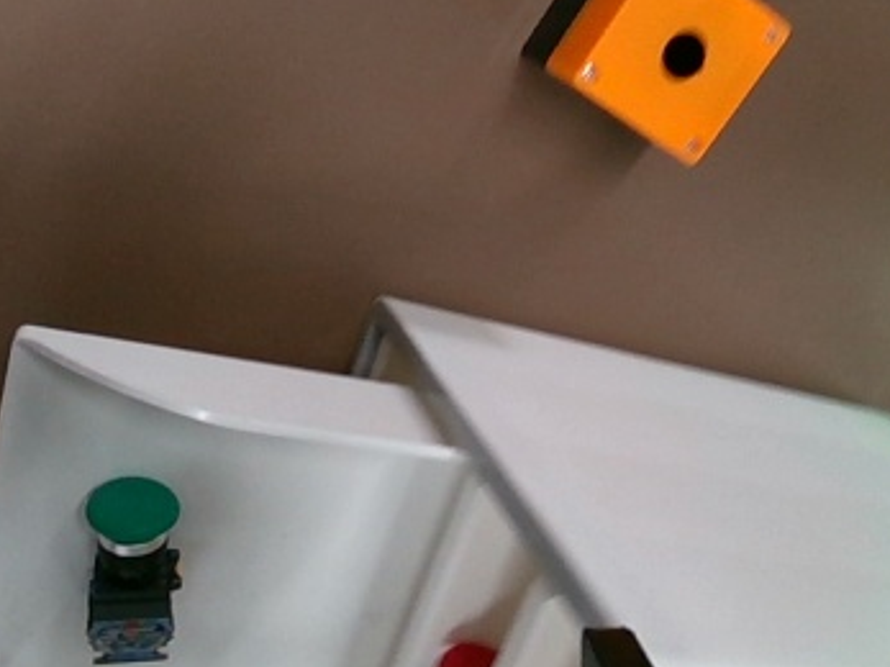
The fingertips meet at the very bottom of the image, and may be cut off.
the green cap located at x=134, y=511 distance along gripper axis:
25 cm.
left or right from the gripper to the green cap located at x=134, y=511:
Left.
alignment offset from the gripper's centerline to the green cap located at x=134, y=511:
Left by 8 cm, down by 7 cm.
